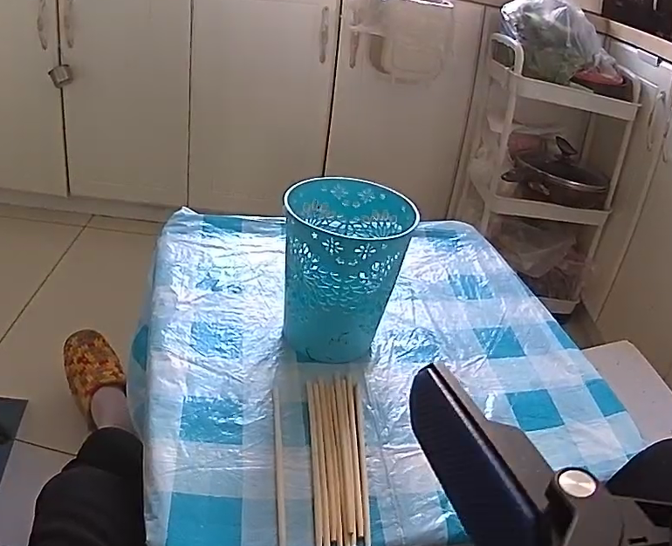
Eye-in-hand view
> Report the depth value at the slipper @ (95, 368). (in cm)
Roughly 87.8 centimetres.
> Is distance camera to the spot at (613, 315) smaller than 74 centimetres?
No.
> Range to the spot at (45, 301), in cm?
Roughly 115.0 centimetres.
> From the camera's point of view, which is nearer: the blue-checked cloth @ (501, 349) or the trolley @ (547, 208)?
The blue-checked cloth.
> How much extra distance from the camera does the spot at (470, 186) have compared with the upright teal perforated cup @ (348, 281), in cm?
Roughly 85.2 centimetres.
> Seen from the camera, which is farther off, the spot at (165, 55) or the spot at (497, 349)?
The spot at (165, 55).
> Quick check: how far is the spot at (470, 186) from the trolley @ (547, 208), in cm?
Roughly 22.2 centimetres.
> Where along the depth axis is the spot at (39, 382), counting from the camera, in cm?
Roughly 95.4 centimetres.
